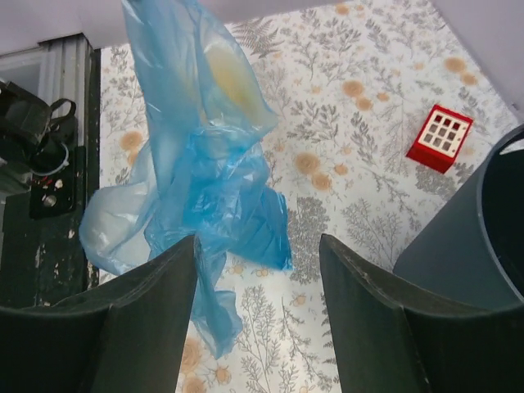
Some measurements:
How far from the tips of my gripper is the dark round trash bin @ (467, 257)? Roughly is fine. 0.17 meters.
